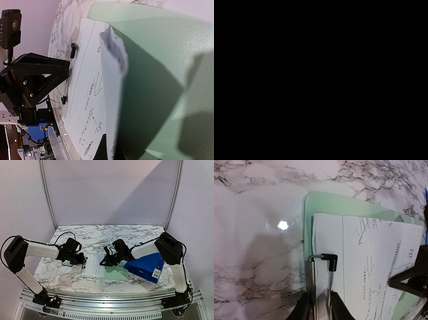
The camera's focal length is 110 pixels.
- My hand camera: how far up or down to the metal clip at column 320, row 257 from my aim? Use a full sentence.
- Relative to where the jaws point in the wrist view, the metal clip at column 320, row 257 is 0.029 m up.
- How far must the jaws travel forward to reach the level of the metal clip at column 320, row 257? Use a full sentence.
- Along the tool axis, the metal clip at column 320, row 257 sits beyond the tool tip by 0.022 m.
